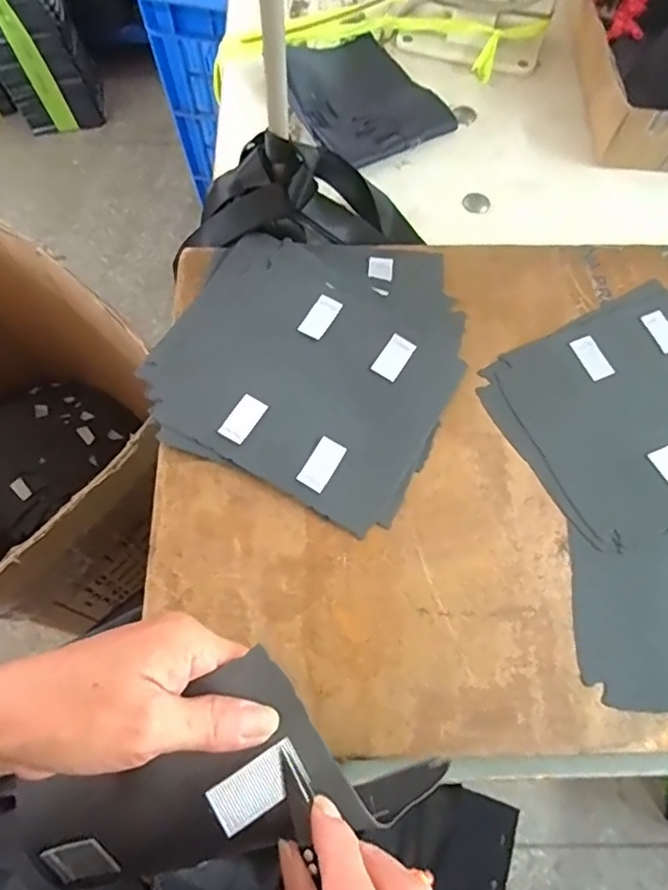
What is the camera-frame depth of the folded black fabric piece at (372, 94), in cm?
57.2
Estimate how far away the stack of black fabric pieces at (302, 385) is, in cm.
45.0
